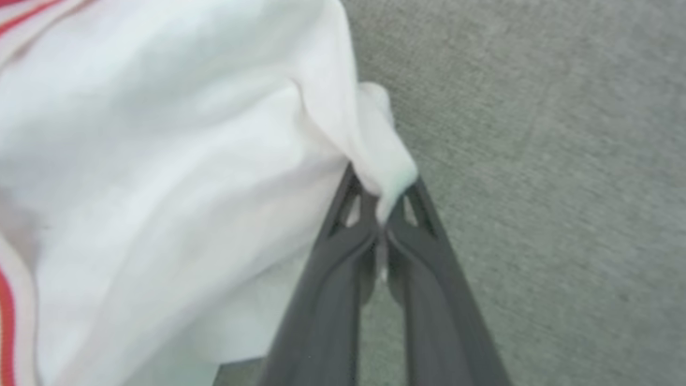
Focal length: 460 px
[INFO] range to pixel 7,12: 0.101 metres
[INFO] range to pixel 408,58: 0.111 metres
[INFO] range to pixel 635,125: 0.119 metres
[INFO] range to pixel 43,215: 0.108 metres
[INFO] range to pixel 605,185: 0.120 metres
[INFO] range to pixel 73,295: 0.108 metres
